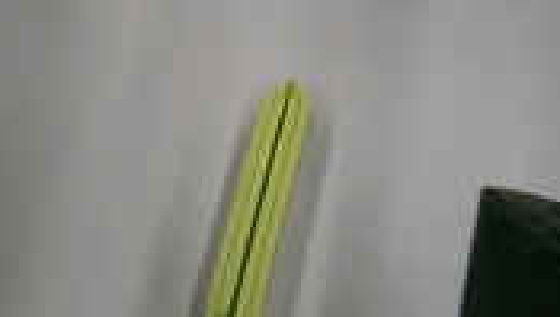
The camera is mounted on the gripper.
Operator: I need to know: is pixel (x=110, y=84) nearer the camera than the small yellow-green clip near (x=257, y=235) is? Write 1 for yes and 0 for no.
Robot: 0
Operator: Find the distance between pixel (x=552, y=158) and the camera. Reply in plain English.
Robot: About 157 mm.
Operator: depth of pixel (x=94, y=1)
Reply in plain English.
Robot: Its depth is about 169 mm.
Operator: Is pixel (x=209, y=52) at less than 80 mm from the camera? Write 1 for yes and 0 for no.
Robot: 0
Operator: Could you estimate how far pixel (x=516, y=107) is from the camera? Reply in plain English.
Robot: Close to 162 mm.
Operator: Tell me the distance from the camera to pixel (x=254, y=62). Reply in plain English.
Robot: It's 164 mm away.
